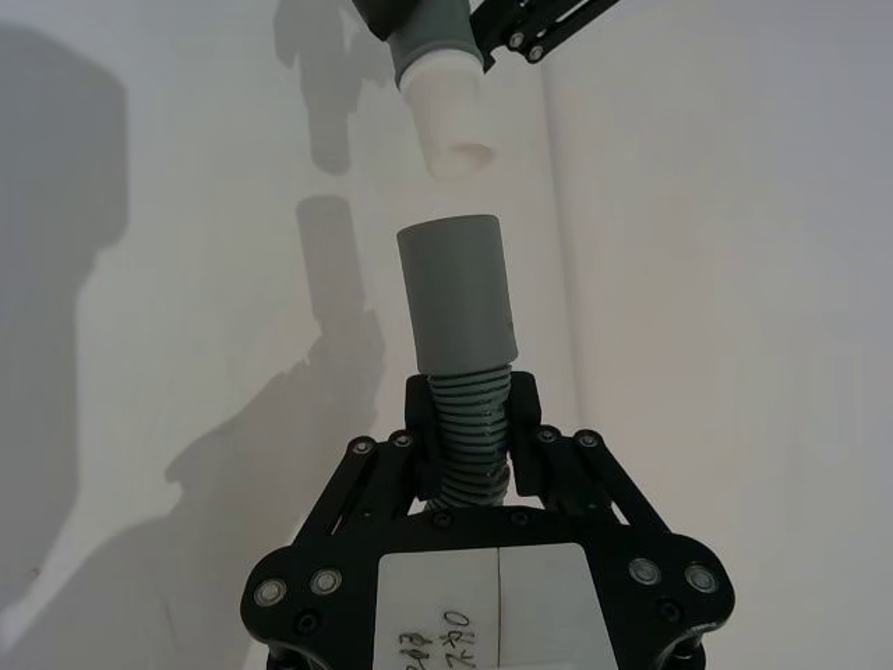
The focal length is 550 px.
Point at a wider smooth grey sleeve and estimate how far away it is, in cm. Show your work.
Location: (451, 257)
Opposite edges: (446, 219), (471, 371)
Apparent size = √((471 − 446)² + (371 − 219)²) = 154 px
True size ≈ 4.4 cm
Depth = focal length × true size ÷ apparent size = 550 × 4.4 ÷ 154 = 15.7 cm
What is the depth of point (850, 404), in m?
0.389
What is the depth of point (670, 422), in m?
0.442
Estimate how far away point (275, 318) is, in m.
0.178
